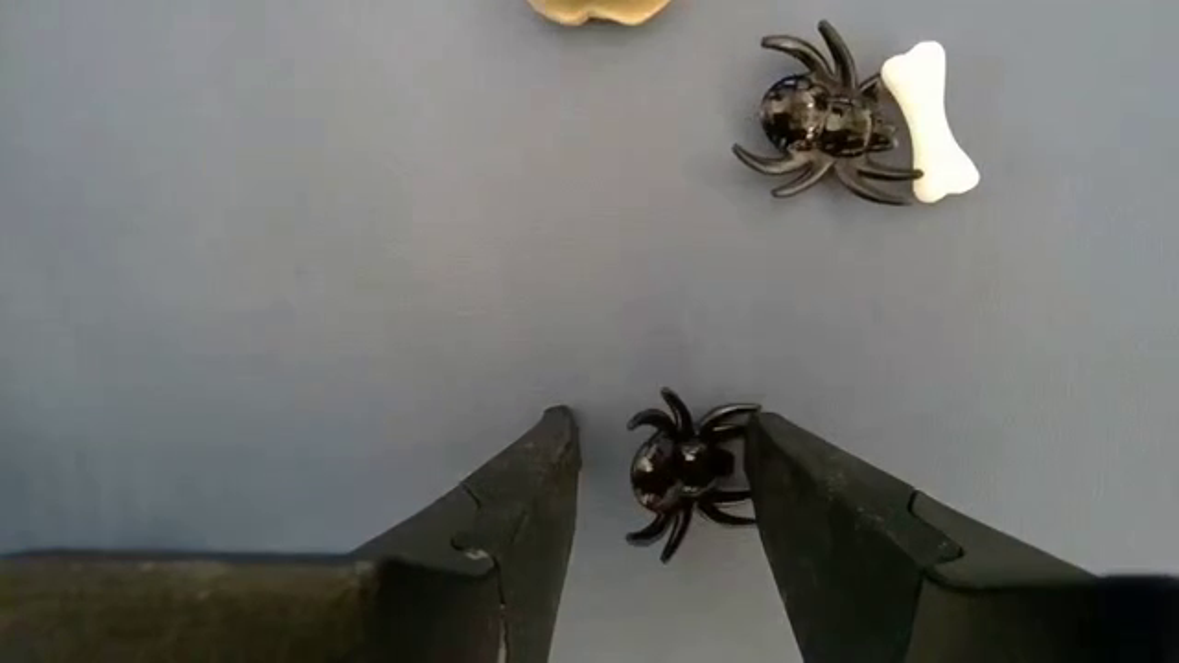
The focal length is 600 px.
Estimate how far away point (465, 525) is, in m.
0.064
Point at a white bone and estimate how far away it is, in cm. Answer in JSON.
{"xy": [929, 122], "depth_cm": 9.5}
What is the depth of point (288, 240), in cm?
10.6
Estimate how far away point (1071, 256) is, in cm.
10.1
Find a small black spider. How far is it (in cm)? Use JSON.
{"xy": [680, 472], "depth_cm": 10.6}
